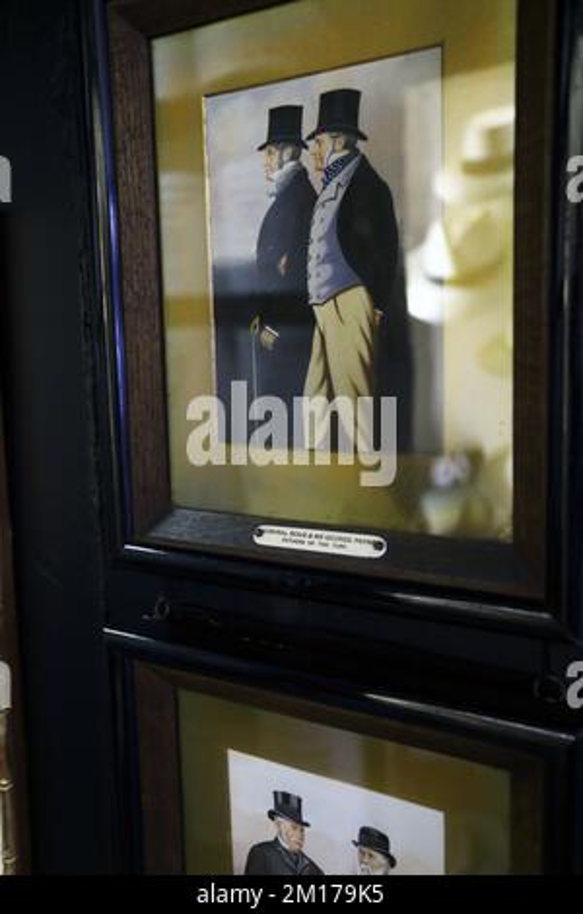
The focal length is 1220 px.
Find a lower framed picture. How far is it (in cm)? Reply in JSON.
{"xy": [327, 778], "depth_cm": 99.1}
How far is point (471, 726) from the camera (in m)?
0.909
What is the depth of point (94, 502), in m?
1.084
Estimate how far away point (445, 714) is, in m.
0.917
